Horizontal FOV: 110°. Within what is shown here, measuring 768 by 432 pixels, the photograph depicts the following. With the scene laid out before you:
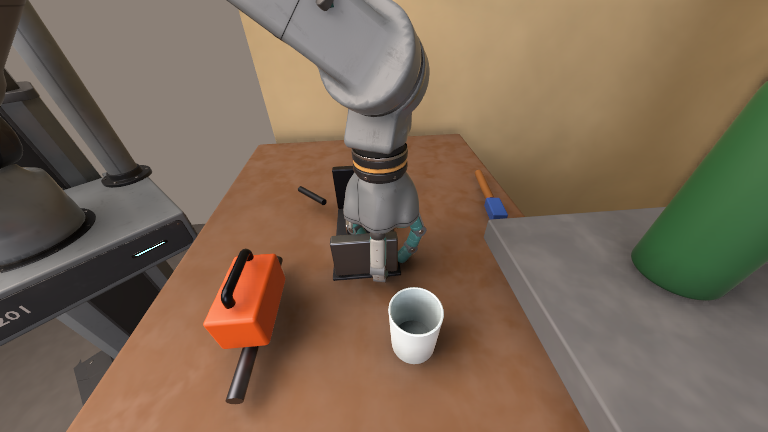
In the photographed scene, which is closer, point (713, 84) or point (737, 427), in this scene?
point (737, 427)

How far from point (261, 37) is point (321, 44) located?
580mm

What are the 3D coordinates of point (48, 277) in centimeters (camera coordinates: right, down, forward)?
(-49.5, 9.1, 39.8)

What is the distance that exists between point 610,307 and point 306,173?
0.584m

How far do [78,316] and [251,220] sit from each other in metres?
0.603

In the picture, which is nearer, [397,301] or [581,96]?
[397,301]

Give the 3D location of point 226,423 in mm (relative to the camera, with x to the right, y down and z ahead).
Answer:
(-152, 200, 260)

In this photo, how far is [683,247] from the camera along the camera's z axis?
247mm

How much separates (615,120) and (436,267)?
0.867 metres

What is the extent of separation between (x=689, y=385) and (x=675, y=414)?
0.104 ft

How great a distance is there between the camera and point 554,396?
272 millimetres

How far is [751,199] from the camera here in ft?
0.667

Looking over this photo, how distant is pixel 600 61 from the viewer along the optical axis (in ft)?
2.406

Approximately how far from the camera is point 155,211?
1.653ft

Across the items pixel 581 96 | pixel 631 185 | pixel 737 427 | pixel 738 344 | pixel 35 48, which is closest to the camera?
pixel 737 427

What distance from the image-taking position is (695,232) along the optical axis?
0.776 feet

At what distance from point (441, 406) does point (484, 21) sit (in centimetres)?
78.9

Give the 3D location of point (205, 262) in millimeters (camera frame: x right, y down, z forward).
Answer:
(-281, 73, 424)

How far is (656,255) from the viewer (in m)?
0.269

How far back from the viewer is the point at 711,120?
2.863ft

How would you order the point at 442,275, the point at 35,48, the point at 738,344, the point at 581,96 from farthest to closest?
the point at 581,96 > the point at 35,48 > the point at 442,275 > the point at 738,344

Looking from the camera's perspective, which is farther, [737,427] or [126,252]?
[126,252]

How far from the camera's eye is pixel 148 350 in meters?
0.317
